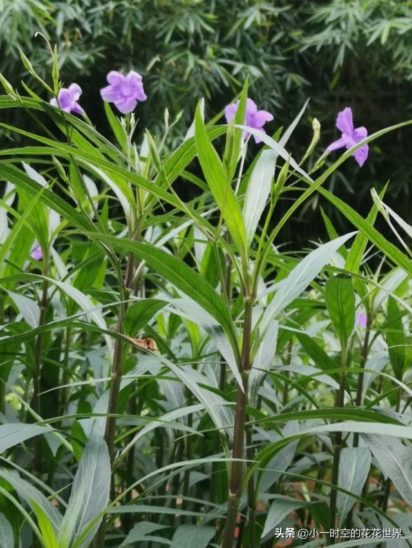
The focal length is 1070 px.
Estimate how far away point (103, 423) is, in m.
0.84
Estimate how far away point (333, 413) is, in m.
0.74
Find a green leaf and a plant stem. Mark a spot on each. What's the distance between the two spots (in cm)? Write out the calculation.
Green leaf: at (219, 184), depth: about 73.7 cm
Plant stem: at (38, 371), depth: about 94.8 cm
Offset in the image plane: about 21.6 cm
Depth offset = 94.8 - 73.7 = 21.1 cm
Total distance = sqrt(offset in the image plane^2 + depth offset^2) = sqrt(21.6^2 + 21.1^2) = 30.2 cm
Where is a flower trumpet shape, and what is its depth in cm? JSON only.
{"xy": [350, 136], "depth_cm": 87.4}
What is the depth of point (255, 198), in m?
0.79
